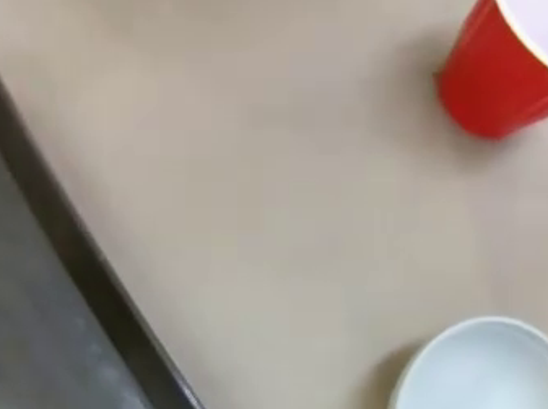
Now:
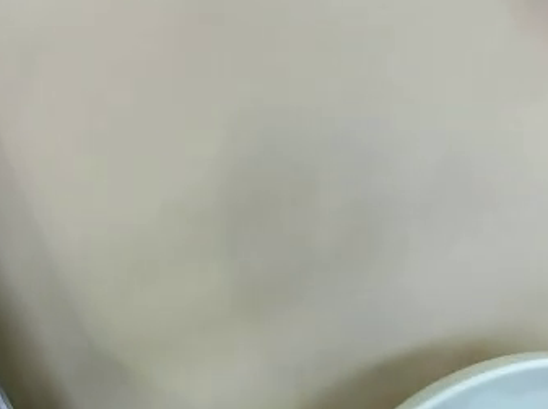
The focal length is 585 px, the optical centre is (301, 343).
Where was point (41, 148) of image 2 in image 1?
[155, 229]
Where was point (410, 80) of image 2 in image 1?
[349, 180]
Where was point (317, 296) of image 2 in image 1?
[322, 298]
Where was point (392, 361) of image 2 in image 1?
[366, 329]
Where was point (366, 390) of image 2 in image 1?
[356, 347]
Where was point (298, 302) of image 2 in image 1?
[312, 303]
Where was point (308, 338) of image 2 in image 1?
[320, 322]
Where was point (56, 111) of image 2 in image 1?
[161, 207]
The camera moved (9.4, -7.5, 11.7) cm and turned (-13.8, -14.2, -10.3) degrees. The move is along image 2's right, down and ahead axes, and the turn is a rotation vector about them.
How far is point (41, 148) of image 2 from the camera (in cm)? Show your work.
Match in image 1: (155, 229)
Lens distortion: too large to triangulate
Estimated depth: about 16.2 cm
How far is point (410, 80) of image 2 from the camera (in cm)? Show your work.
Match in image 1: (349, 180)
Lens distortion: too large to triangulate
Estimated depth: about 16.1 cm
